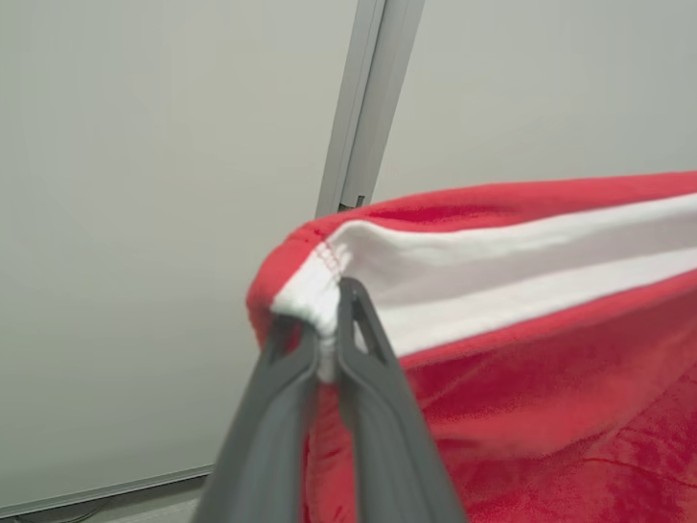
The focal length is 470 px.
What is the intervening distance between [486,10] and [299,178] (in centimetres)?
25.9

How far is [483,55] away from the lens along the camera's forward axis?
50.5cm

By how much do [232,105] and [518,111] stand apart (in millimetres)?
337

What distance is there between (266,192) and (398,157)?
0.155m

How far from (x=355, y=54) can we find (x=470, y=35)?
0.130m

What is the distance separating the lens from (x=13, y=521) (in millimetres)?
554

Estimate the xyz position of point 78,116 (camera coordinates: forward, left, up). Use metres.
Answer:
(0.384, 0.225, 0.122)

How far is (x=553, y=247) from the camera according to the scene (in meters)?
0.125

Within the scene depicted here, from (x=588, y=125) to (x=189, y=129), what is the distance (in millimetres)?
499

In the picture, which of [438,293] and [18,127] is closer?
[438,293]

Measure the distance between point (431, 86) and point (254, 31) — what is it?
0.196 m

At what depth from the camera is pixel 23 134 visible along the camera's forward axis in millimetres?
374

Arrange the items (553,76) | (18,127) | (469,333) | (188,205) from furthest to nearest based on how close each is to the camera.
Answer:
1. (553,76)
2. (188,205)
3. (18,127)
4. (469,333)

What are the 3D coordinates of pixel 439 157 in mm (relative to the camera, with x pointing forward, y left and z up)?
(549, -107, 122)

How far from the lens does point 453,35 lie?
481 millimetres

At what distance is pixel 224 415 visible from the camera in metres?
0.610

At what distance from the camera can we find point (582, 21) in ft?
1.746

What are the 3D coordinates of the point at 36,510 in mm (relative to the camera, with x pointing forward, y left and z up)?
(562, 385, -308)

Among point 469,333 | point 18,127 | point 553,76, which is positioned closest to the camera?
point 469,333

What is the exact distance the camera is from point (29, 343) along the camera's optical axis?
46.0 centimetres

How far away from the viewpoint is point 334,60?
1.463 feet

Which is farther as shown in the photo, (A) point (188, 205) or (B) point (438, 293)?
(A) point (188, 205)
